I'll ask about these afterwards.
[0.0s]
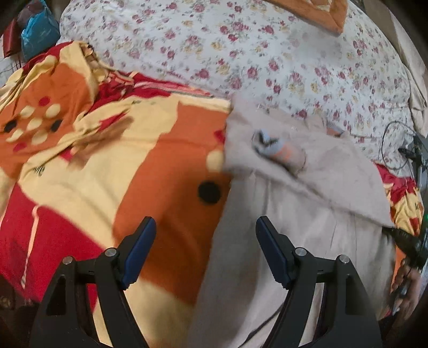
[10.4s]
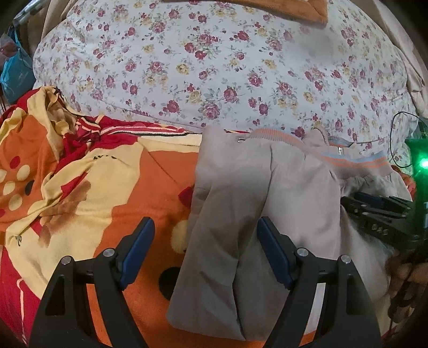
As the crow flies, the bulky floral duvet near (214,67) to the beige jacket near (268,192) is 257 mm.
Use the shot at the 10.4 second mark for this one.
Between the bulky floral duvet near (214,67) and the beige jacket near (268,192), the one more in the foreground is the beige jacket.
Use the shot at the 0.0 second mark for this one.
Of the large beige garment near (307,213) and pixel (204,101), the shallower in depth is the large beige garment near (307,213).
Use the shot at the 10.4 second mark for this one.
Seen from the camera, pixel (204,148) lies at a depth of 220 mm.
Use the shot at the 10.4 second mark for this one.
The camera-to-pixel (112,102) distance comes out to 291 mm.
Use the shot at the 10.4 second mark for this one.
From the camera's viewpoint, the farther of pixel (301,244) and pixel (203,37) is pixel (203,37).
